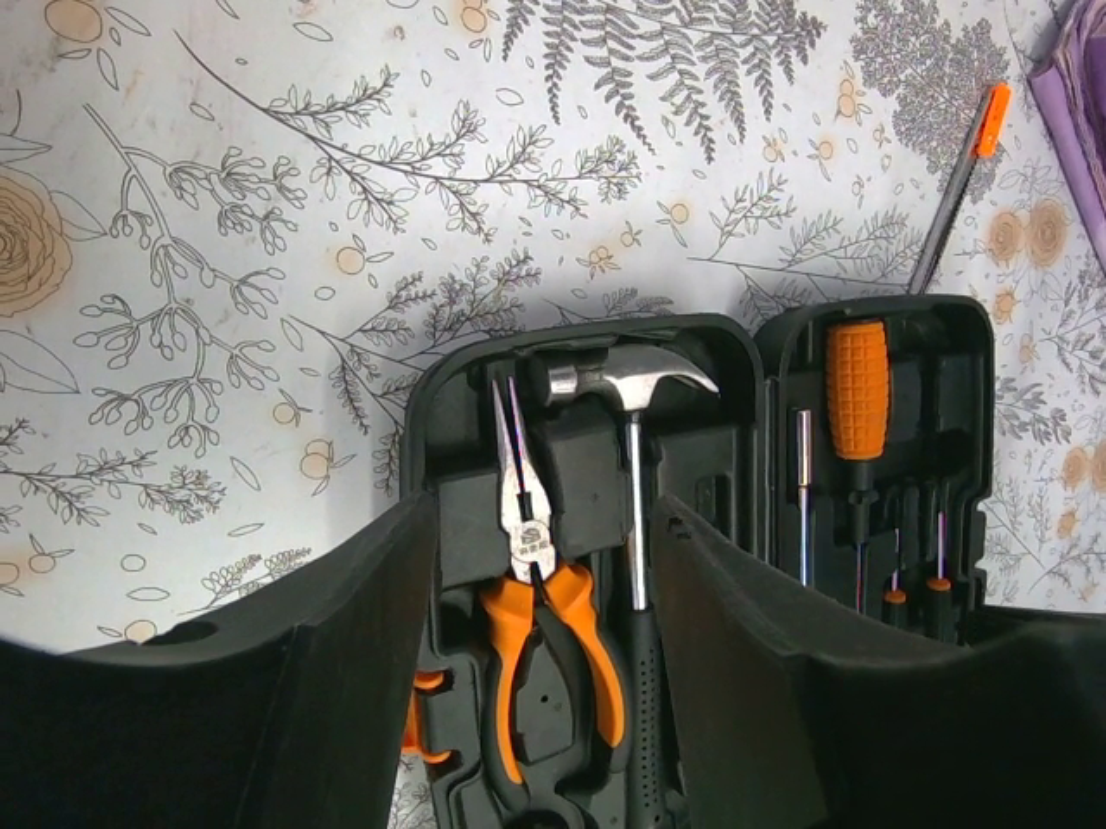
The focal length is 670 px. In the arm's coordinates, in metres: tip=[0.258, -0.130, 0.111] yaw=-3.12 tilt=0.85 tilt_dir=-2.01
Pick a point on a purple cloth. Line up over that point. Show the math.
Purple cloth: at (1068, 85)
Where the gripper would land: (424, 444)
Offset right in the picture ~ 0.353 m
Offset up in the picture ~ 0.168 m
Picture right, in the arm's axes = (cos(yaw), sin(yaw)) = (cos(-3.12), sin(-3.12)) = (-1.000, -0.022)
Picture up, in the arm's axes = (-sin(yaw), cos(yaw)) = (0.022, -1.000)
Move = offset right * picture right + offset up * picture up = 0.353 * (-1.000, -0.022) + 0.168 * (0.022, -1.000) = (-0.349, -0.176) m
New position = tip + move = (0.258, -0.130) + (-0.349, -0.176) = (-0.091, -0.306) m
Length of the move = sqrt((-0.349)**2 + (-0.176)**2) = 0.391 m
Lined up before moving (within 0.02 m)? 0.391 >= 0.02, so no
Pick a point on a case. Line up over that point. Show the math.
Case: at (719, 449)
Where the gripper would land: (424, 444)
Offset right in the picture ~ 0.114 m
Offset up in the picture ~ -0.008 m
Picture right, in the arm's axes = (cos(yaw), sin(yaw)) = (cos(-3.12), sin(-3.12)) = (-1.000, -0.022)
Picture up, in the arm's axes = (-sin(yaw), cos(yaw)) = (0.022, -1.000)
Move = offset right * picture right + offset up * picture up = 0.114 * (-1.000, -0.022) + (-0.008) * (0.022, -1.000) = (-0.114, 0.005) m
New position = tip + move = (0.258, -0.130) + (-0.114, 0.005) = (0.144, -0.125) m
Length of the move = sqrt((-0.114)**2 + 0.005**2) = 0.114 m
Lined up before moving (within 0.02 m)? 0.114 >= 0.02, so no
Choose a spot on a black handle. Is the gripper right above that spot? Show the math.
Black handle: at (640, 803)
Where the gripper would land: (424, 444)
Offset right in the picture ~ 0.085 m
Offset up in the picture ~ -0.160 m
Picture right, in the arm's axes = (cos(yaw), sin(yaw)) = (cos(-3.12), sin(-3.12)) = (-1.000, -0.022)
Picture up, in the arm's axes = (-sin(yaw), cos(yaw)) = (0.022, -1.000)
Move = offset right * picture right + offset up * picture up = 0.085 * (-1.000, -0.022) + (-0.160) * (0.022, -1.000) = (-0.089, 0.158) m
New position = tip + move = (0.258, -0.130) + (-0.089, 0.158) = (0.169, 0.028) m
Length of the move = sqrt((-0.089)**2 + 0.158**2) = 0.181 m
Lined up (within 0.02 m)? 0.181 >= 0.02, so no
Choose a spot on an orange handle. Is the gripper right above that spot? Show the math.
Orange handle: at (858, 375)
Where the gripper would land: (424, 444)
Offset right in the picture ~ 0.189 m
Offset up in the picture ~ 0.019 m
Picture right, in the arm's axes = (cos(yaw), sin(yaw)) = (cos(-3.12), sin(-3.12)) = (-1.000, -0.022)
Picture up, in the arm's axes = (-sin(yaw), cos(yaw)) = (0.022, -1.000)
Move = offset right * picture right + offset up * picture up = 0.189 * (-1.000, -0.022) + 0.019 * (0.022, -1.000) = (-0.189, -0.023) m
New position = tip + move = (0.258, -0.130) + (-0.189, -0.023) = (0.069, -0.153) m
Length of the move = sqrt((-0.189)**2 + (-0.023)**2) = 0.190 m
Lined up (within 0.02 m)? 0.190 >= 0.02, so no
